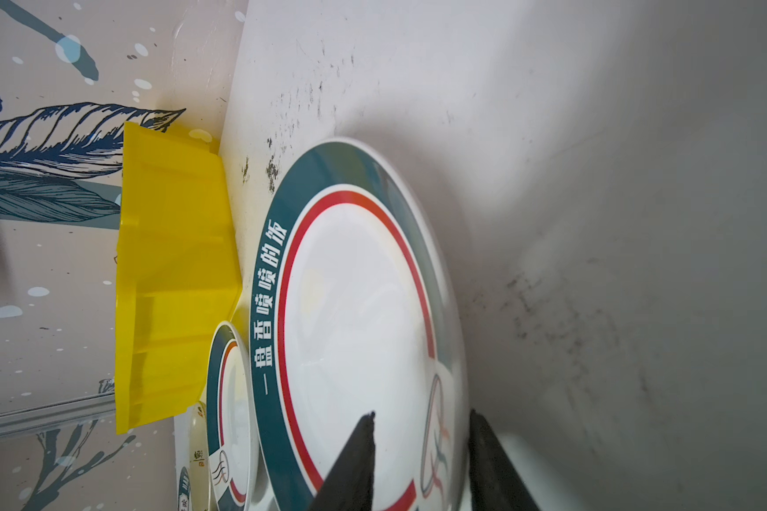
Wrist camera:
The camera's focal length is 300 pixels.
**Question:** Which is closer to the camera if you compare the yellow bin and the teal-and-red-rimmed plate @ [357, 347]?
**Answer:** The teal-and-red-rimmed plate

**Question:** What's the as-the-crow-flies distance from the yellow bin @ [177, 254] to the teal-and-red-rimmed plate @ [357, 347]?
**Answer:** Roughly 0.265 m

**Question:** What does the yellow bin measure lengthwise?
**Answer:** Roughly 0.402 m

